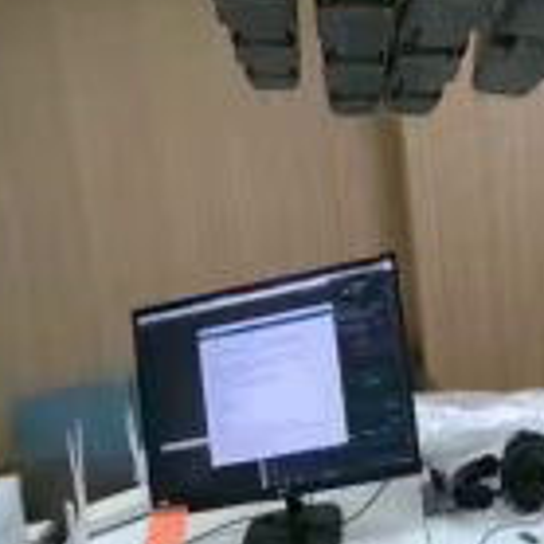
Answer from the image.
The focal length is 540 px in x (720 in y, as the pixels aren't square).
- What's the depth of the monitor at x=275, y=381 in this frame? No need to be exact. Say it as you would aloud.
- One hundred four centimetres.
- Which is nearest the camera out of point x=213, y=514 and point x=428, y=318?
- Point x=213, y=514.
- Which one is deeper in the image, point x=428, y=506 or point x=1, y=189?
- Point x=1, y=189.
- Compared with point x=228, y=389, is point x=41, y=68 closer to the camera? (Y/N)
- N.
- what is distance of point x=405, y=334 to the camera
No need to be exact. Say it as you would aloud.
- One hundred two centimetres.
